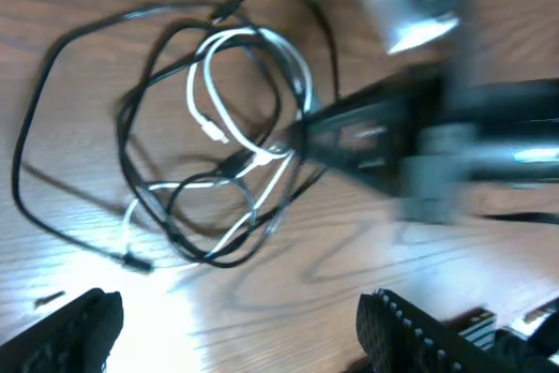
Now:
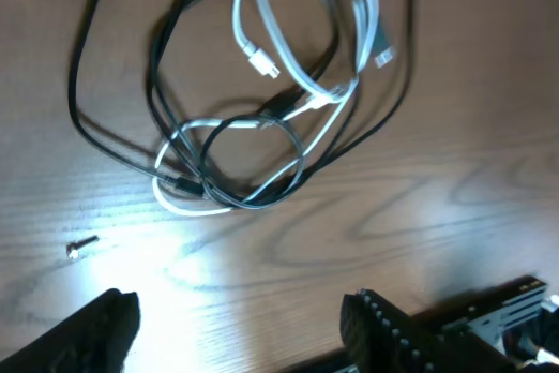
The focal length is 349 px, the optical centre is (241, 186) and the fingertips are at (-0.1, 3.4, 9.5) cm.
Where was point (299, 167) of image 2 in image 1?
[251, 220]
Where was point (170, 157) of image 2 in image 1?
[138, 214]
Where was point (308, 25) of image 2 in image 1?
[253, 97]
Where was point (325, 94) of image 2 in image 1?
[269, 153]
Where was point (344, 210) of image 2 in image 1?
[297, 256]
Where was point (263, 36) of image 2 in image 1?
[213, 111]
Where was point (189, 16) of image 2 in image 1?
[151, 92]
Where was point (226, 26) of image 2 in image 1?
[181, 101]
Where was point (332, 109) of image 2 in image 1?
[279, 163]
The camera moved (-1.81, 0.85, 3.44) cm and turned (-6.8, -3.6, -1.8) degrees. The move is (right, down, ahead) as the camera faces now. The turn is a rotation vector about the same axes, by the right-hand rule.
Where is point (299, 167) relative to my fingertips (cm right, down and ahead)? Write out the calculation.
In image 1: (251, 220)
Lens distortion: small
Corrected for the turn = (251, 220) rotated by (6.8, 3.6, 1.8) degrees = (273, 179)
Disparity in x = 273 - 299 = -26 px
Pixels from centre = 273 - 241 = 32 px
Depth = (focal length × move right - pixels from centre × move ahead) / disparity = (349 × (-1.81) - 32 × 3.44) / (-26) = (-631.69 - 110.08) / (-26) = -741.77 / (-26) = 28.5 cm
Right of the camera = (x - centre x) × depth / focal length = (299 - 241) × 28.5 / 349 = 4.7 cm
Down from the camera = (y - centre y) × depth / focal length = (167 - 186) × 28.5 / 349 = -1.6 cm
From the fingertips = (right, down, depth) - fingertips = (4.7, -1.6, 28.5) - (-0.1, 3.4, 9.5) = (4.8, -5.0, 19.0) cm
Between the fingers? no
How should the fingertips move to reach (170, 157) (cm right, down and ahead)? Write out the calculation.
In image 1: (138, 214)
Lens distortion: small, but there's too little parallax to triangulate reliably
Depth ≈ 25.9 cm
Right of the camera = (x - centre x) × depth / focal length = (170 - 241) × 25.9 / 349 = -5.3 cm
Down from the camera = (y - centre y) × depth / focal length = (157 - 186) × 25.9 / 349 = -2.2 cm
From the fingertips = (right, down, depth) - fingertips = (-5.3, -2.2, 25.9) - (-0.1, 3.4, 9.5) = (-5.2, -5.6, 16.4) cm
Between the fingers? no
